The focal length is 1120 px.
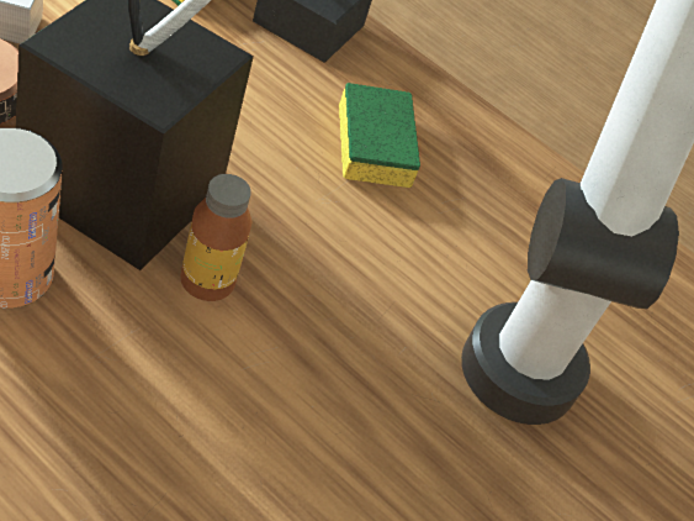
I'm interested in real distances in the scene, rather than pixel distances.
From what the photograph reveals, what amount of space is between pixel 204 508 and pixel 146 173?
228mm

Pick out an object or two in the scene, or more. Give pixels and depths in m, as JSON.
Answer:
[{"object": "bottle", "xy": [217, 240], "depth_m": 0.786}, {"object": "block", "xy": [11, 6], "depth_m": 0.934}, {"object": "can", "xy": [8, 216], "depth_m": 0.712}]

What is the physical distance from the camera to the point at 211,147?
2.720 feet

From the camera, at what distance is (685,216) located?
2021 millimetres

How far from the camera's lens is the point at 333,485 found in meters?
0.767

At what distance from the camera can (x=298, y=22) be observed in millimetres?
1031

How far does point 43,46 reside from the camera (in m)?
0.753

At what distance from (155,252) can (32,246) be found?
0.122 meters

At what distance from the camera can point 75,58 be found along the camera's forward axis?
2.470ft

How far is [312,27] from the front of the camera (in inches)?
40.41

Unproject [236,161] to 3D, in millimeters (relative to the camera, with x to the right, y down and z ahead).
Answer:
(-94, -84, 939)

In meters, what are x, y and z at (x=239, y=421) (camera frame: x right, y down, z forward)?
(-0.075, 0.112, 0.781)

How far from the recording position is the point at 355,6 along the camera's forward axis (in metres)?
1.034

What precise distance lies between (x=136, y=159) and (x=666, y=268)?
35.9cm
